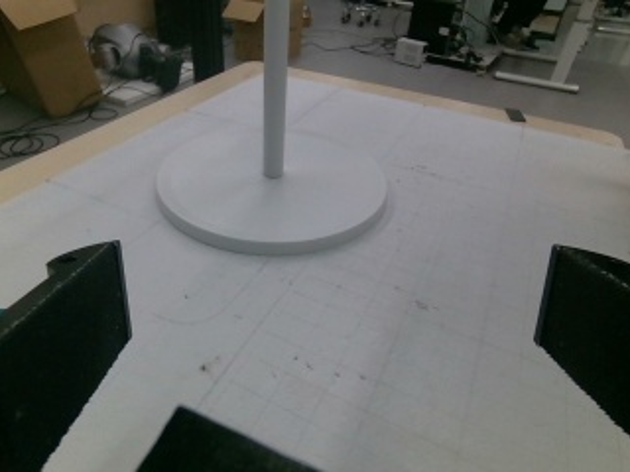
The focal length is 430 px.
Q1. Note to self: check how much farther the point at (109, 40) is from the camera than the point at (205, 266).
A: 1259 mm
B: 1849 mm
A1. B

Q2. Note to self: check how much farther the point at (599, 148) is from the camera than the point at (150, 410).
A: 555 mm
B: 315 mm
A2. B

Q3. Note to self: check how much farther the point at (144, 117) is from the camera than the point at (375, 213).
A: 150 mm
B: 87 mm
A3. A

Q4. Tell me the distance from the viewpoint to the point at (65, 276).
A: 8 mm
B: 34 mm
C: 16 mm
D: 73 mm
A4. D

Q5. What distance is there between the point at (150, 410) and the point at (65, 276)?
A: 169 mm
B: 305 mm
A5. A

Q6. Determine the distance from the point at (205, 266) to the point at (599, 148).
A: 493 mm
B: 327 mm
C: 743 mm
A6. A

